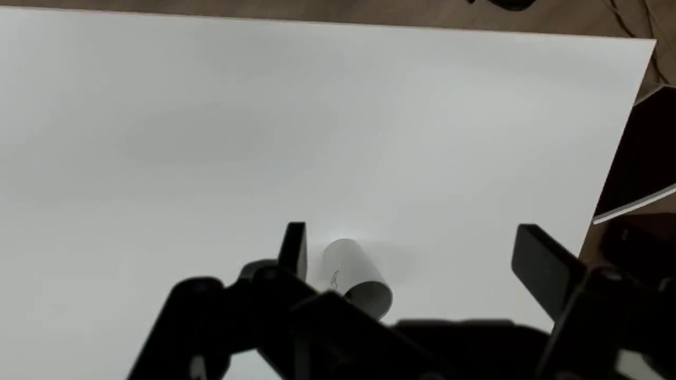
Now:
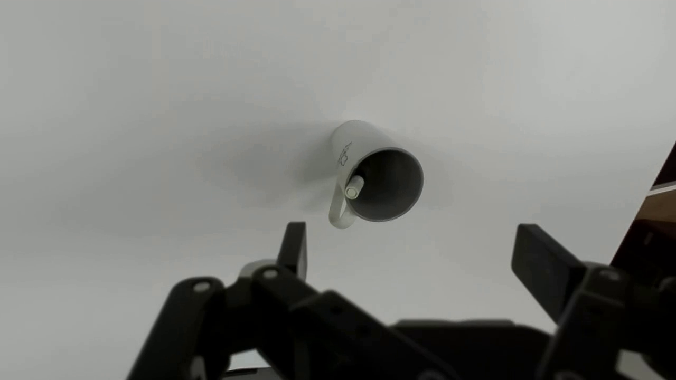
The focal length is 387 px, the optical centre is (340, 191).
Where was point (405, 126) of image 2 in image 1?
[378, 235]
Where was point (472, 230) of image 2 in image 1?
[443, 294]
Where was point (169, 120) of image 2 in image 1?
[204, 266]
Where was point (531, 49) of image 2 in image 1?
[464, 168]
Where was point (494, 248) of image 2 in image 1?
[464, 304]
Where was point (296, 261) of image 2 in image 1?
on the gripper
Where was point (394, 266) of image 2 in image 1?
hidden
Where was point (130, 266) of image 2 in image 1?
hidden
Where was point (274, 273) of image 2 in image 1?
on the gripper
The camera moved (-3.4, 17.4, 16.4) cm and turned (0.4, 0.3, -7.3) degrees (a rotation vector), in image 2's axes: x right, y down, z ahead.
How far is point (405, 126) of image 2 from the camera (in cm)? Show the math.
Same point in image 1: (378, 235)
Lens distortion: small
With the camera's turn undone = (378, 235) rotated by (-0.4, -0.3, 7.3) degrees = (370, 242)
Parallax in y = 242 − 126 = 116 px
Pixels from centre = 242 − 191 = 51 px
Depth = (focal length × move down − pixels from centre × move ahead) ÷ parallax = (387 × 17.4 − 51 × 16.4) ÷ 116 = (6733.8 − 836.4) ÷ 116 = 5897.4 ÷ 116 = 50.8 cm
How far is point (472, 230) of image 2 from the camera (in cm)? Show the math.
Same point in image 1: (443, 294)
Lens distortion: small
With the camera's turn undone = (443, 294) rotated by (-0.4, -0.3, 7.3) degrees = (427, 309)
Parallax in y = 309 − 230 = 79 px
Pixels from centre = 309 − 191 = 118 px
Depth = (focal length × move down − pixels from centre × move ahead) ÷ parallax = (387 × 17.4 − 118 × 16.4) ÷ 79 = (6733.8 − 1935.2) ÷ 79 = 4798.6 ÷ 79 = 60.7 cm
